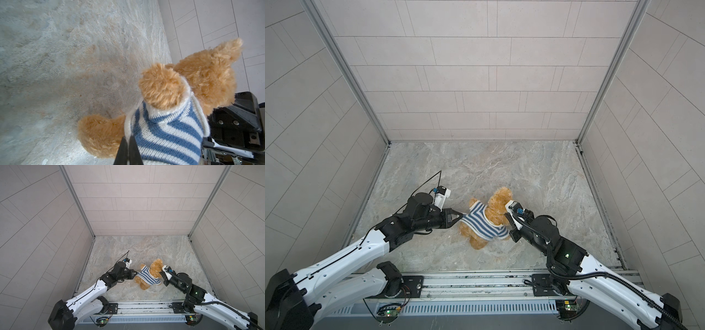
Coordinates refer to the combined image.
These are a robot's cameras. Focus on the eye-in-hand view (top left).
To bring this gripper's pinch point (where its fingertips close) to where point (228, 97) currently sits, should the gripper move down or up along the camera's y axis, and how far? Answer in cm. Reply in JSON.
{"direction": "up", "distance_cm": 3.9}

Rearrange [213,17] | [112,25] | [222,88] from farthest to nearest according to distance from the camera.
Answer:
[213,17]
[112,25]
[222,88]

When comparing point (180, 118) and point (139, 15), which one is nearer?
point (180, 118)

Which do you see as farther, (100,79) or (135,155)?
(100,79)

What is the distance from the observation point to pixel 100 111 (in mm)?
234

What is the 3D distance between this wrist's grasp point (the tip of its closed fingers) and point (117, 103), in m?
0.182

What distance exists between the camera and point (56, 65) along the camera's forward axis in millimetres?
187

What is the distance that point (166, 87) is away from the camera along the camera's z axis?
9.4 centimetres

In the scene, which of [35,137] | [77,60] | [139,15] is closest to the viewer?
[35,137]

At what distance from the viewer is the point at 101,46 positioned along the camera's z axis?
0.868 feet

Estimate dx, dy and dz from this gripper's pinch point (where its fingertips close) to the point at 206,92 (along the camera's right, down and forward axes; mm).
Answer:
(112, -45, 37)

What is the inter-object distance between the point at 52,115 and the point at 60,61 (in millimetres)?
102

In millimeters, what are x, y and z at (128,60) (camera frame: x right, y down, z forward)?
(3, -92, 335)

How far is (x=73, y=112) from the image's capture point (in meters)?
0.193

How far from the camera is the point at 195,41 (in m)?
0.578

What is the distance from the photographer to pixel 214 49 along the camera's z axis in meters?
0.141

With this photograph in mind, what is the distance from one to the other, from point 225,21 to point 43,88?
80.1cm

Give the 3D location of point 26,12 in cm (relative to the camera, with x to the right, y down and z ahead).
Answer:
(-18.3, -12.8, 16.8)

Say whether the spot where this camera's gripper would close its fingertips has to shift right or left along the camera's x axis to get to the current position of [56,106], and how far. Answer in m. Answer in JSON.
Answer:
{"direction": "left", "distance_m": 0.136}

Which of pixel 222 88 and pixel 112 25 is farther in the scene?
pixel 112 25

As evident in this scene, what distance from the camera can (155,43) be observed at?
0.493m

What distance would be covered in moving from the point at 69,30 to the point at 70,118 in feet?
0.608

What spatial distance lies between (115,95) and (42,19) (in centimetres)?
21.6

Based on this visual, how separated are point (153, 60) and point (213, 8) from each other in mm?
439

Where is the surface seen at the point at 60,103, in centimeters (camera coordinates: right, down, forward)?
(-13.3, 2.8, 18.2)

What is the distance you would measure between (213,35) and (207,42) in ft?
0.117

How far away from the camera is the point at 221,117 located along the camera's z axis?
0.191 m
